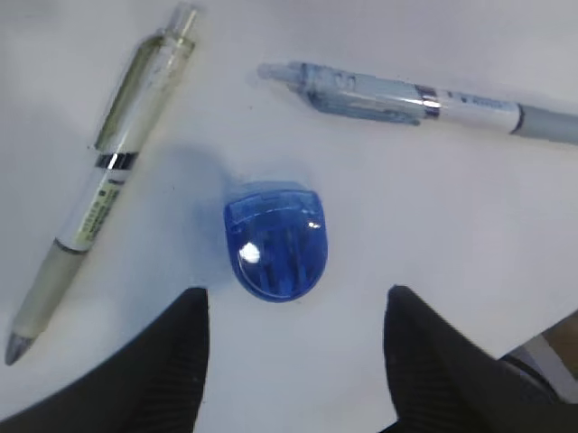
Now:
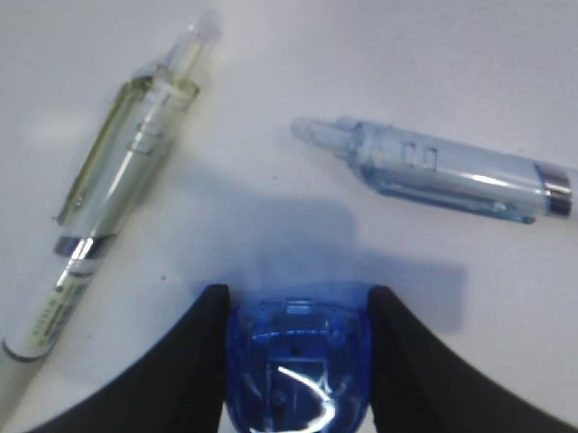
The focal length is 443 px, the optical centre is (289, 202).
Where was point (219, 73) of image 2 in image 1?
[207, 33]
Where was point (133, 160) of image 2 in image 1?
[152, 95]
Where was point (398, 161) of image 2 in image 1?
[331, 87]
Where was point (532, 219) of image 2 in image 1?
[418, 122]
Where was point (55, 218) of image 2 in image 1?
[91, 146]
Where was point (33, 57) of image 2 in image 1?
[71, 25]
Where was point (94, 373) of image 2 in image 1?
[123, 264]
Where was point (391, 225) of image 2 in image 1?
[330, 135]
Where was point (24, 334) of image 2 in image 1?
[75, 231]
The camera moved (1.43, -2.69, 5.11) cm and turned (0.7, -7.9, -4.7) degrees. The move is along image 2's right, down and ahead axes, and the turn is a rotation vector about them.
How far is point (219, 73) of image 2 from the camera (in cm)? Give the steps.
Match in image 1: (207, 33)
Lens distortion: small
With the camera's turn undone = (207, 33) rotated by (-0.7, 7.9, 4.7) degrees = (283, 38)
Parallax in x = 283 - 219 = 64 px
Pixels from centre = 283 - 289 = -6 px
Depth = (focal length * move right - pixels from centre * move ahead) / parallax = (443 * 1.43 - (-6) * 5.11) / 64 = (633.49 - (-30.66)) / 64 = 664.15 / 64 = 10.4 cm
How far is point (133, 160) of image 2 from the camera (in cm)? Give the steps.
Match in image 1: (152, 95)
Lens distortion: small
With the camera's turn undone = (152, 95) rotated by (-0.7, 7.9, 4.7) degrees = (225, 96)
Parallax in x = 225 - 133 = 92 px
Pixels from centre = 225 - 289 = -64 px
Depth = (focal length * move right - pixels from centre * move ahead) / parallax = (443 * 1.43 - (-64) * 5.11) / 92 = (633.49 - (-327.04)) / 92 = 960.53 / 92 = 10.4 cm
